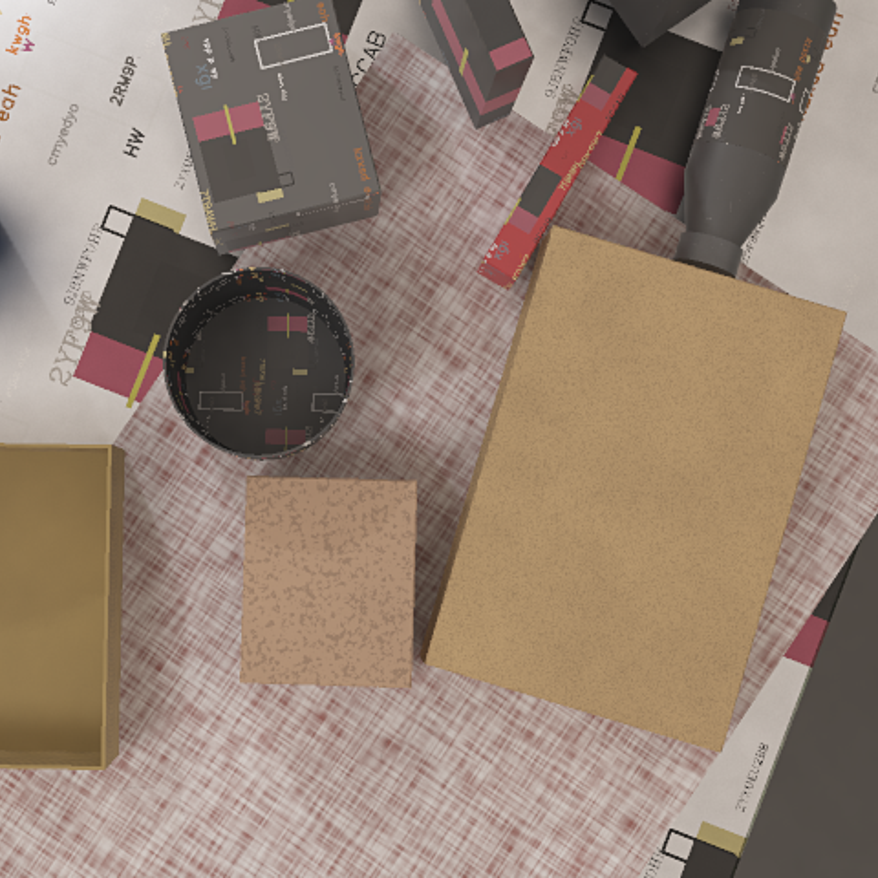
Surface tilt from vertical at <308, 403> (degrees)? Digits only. 90
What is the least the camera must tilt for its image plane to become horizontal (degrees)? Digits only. 5
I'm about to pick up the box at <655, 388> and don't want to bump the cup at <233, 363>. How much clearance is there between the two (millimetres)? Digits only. 66
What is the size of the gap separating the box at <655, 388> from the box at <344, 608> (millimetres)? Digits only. 6
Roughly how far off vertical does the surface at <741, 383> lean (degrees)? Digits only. 90
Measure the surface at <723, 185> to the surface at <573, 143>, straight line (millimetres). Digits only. 70
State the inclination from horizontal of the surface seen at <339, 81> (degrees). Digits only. 0
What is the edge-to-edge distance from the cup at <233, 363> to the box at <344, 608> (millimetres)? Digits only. 7
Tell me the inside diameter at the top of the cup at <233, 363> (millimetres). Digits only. 80
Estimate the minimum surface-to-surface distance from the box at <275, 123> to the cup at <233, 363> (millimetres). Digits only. 21
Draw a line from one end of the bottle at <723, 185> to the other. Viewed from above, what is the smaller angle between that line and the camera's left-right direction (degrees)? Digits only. 72
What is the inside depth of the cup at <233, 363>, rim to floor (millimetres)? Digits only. 75
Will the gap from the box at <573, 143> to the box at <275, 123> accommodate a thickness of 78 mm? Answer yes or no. no
